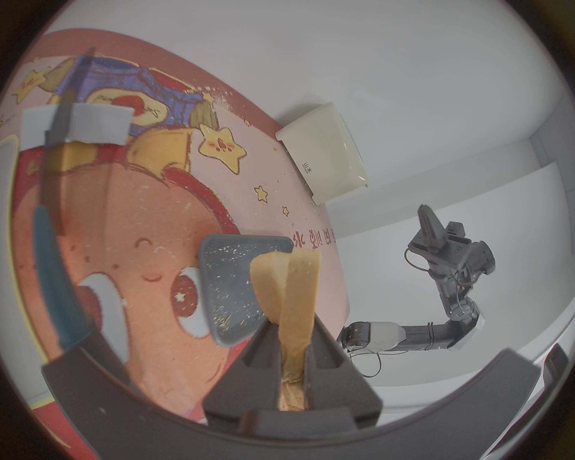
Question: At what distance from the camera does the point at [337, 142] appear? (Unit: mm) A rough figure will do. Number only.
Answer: 320

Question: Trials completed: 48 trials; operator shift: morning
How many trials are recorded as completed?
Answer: 48 trials

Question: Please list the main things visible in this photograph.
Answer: Cartoon-printed surface, knife, grey square item, pale box, yellowish item, robot arm, gripper

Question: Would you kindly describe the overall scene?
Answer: A dark gripper holds a soft-looking yellowish item over a surface printed with a large cartoon face and stars. A grey rounded square item lies beneath it, with a knife on the left and a pale box near the far edge. Another robotic arm is visible on the right against a pale background.

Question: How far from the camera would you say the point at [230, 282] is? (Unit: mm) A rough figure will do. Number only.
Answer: 154

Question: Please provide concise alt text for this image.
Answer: A wrist-camera view shows a gripper at work above a colourful cartoon-printed surface.

